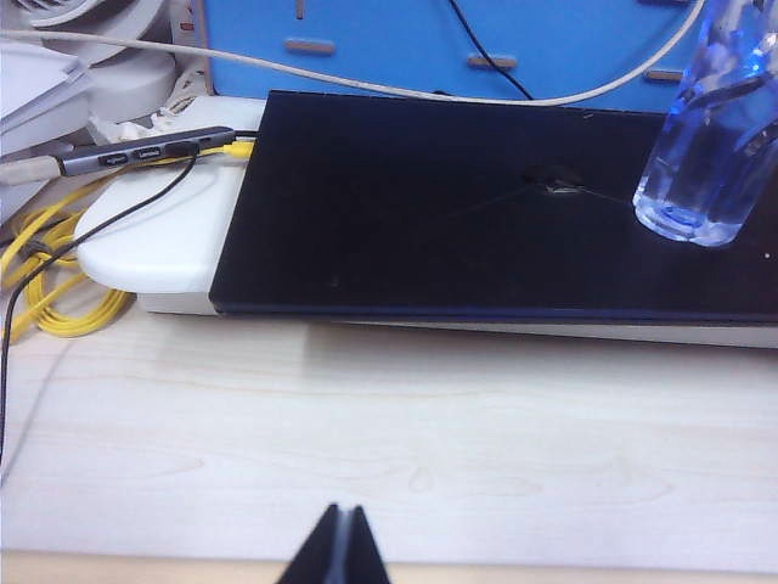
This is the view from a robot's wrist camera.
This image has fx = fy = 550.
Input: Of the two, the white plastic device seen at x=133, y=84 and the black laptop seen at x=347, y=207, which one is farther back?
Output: white plastic device
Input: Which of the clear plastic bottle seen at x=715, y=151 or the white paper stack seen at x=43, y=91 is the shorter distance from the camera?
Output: clear plastic bottle
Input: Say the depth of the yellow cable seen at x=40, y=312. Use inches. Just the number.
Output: 12.5
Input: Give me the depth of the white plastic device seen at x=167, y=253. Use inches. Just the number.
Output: 11.4
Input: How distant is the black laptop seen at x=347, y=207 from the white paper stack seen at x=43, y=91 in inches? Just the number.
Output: 11.6
